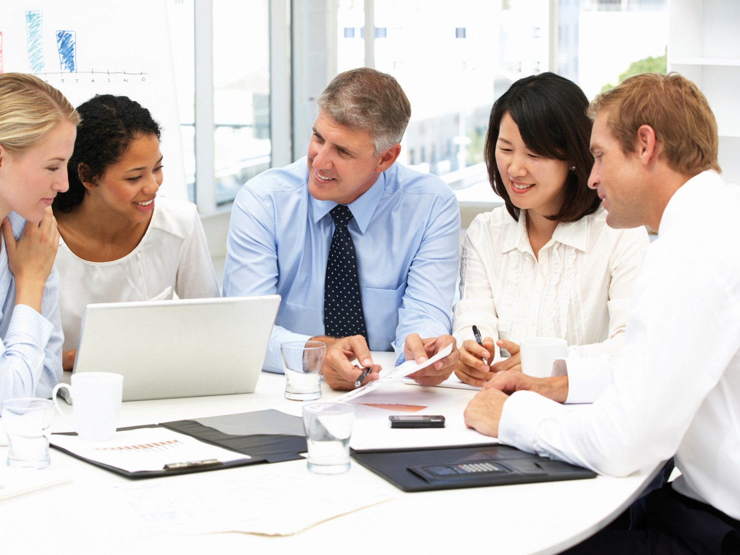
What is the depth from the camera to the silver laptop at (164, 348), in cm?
379.7
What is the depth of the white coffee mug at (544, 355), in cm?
384.2
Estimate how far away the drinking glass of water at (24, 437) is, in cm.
347.4
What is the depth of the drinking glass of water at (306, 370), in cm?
384.2
